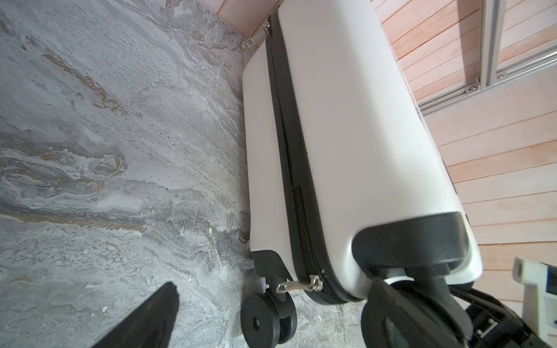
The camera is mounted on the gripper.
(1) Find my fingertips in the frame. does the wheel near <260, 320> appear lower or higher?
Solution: Lower
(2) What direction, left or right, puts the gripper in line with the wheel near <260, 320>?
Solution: Left
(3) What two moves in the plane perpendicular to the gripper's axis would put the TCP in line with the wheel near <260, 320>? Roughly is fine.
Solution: Left by 1 centimetre, down by 14 centimetres
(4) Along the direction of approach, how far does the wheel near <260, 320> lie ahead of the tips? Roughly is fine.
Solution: 7 centimetres
